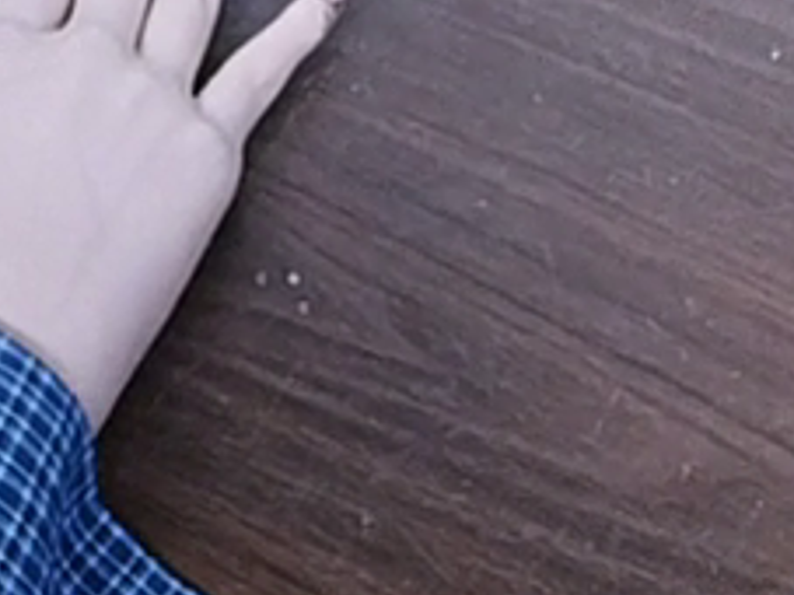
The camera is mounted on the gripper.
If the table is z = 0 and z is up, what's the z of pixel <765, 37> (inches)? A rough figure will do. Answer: 0 inches
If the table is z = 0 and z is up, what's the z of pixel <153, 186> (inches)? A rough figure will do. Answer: 1 inch
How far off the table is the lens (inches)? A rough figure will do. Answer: 8 inches
